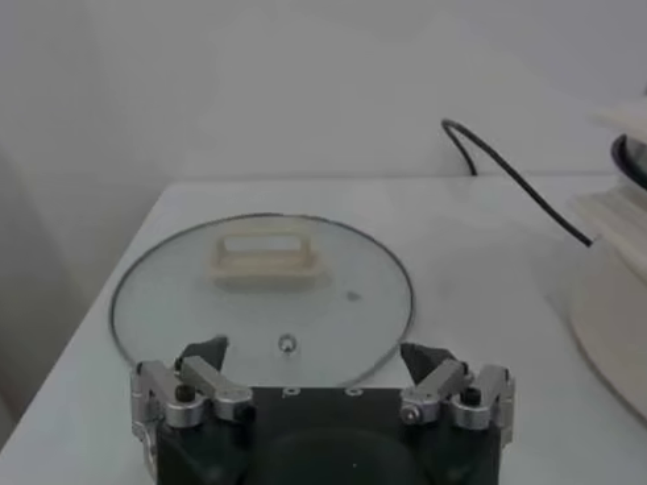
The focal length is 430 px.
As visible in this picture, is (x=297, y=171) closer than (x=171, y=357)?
No

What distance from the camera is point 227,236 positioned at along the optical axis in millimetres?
393

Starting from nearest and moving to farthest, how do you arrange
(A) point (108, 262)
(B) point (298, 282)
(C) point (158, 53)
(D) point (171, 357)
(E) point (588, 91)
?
(D) point (171, 357) < (B) point (298, 282) < (C) point (158, 53) < (E) point (588, 91) < (A) point (108, 262)

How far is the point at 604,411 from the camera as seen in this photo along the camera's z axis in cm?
31.7

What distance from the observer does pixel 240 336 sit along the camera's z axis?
0.358m

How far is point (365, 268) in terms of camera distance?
0.448m

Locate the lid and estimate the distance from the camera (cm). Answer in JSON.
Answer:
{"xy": [261, 284], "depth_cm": 41.5}

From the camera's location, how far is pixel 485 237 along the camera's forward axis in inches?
20.25

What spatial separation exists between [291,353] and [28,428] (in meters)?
0.194

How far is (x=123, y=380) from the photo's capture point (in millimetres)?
321

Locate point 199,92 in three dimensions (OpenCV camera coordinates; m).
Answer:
(-0.167, -0.201, 0.571)

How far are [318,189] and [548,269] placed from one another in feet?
0.979

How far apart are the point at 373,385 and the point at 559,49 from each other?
502 millimetres

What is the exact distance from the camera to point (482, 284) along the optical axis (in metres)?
0.440

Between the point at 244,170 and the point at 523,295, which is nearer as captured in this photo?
the point at 523,295

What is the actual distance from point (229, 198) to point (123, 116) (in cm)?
18.9

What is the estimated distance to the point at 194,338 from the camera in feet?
1.158

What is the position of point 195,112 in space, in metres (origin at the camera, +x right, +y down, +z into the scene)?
(-0.176, -0.178, 0.584)
